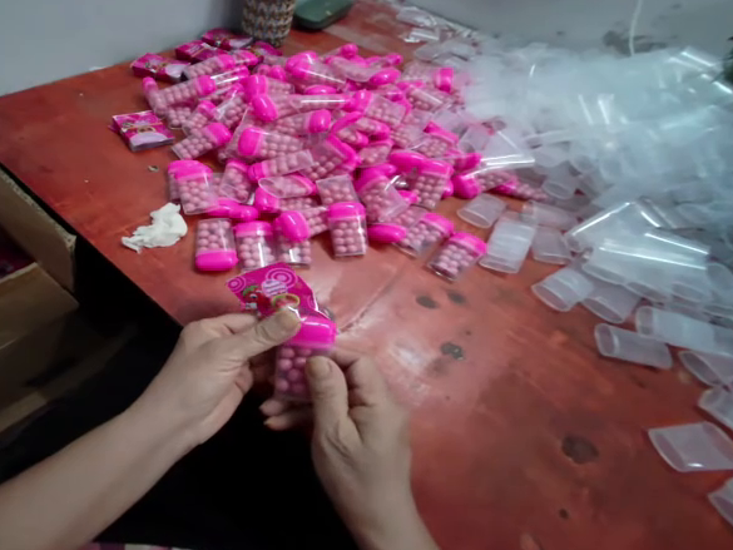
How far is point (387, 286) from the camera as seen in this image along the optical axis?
41.0 cm

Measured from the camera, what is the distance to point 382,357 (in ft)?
1.217

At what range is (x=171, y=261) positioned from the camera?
0.337m

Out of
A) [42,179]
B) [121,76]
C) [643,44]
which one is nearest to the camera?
[42,179]

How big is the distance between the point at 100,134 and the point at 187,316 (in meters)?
0.309

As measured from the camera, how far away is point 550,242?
506 mm

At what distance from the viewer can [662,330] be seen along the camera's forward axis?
1.535 ft

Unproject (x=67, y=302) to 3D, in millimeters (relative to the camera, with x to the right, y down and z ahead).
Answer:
(-313, 47, 360)

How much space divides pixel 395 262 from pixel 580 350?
0.193 m

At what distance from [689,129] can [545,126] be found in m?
0.127

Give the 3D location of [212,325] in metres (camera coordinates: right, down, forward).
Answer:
(-0.104, 0.048, 0.260)

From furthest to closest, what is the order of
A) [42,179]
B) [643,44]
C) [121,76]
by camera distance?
1. [643,44]
2. [121,76]
3. [42,179]

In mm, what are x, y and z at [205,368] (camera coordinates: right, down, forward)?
(-95, 75, 230)

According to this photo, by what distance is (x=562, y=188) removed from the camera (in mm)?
523

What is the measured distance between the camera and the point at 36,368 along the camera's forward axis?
494mm

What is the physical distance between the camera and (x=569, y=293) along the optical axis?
1.546ft

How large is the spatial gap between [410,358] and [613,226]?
1.061 feet

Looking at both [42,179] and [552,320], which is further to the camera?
[552,320]

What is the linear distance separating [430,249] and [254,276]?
229mm

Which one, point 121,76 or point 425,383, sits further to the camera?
point 121,76

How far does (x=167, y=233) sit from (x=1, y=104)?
1.134 feet

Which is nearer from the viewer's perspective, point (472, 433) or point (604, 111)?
point (472, 433)

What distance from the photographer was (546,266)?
49.1 centimetres
